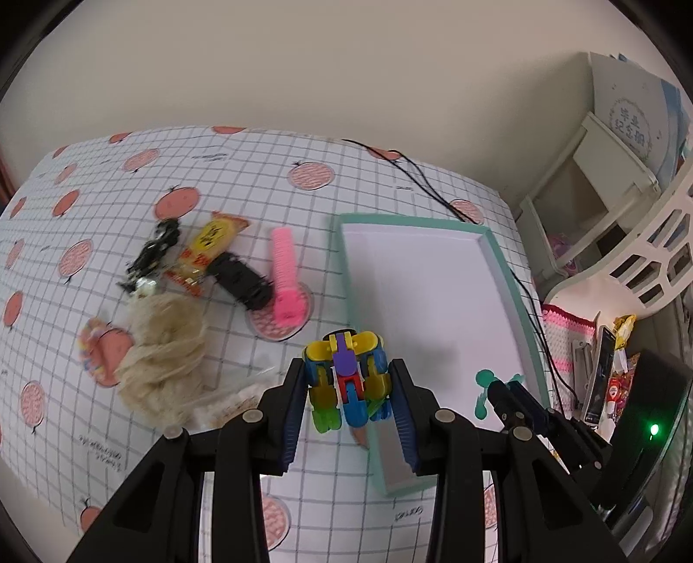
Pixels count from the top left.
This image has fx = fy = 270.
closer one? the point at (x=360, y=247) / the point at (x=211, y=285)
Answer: point at (x=211, y=285)
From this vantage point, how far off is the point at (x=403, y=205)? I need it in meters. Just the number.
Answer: 0.376
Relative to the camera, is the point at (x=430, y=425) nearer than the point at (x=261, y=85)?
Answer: Yep
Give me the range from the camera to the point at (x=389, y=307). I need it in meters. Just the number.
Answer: 0.284
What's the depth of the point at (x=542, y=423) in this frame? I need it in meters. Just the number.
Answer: 0.129
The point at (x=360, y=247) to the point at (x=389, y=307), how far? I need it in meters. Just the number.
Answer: 0.080
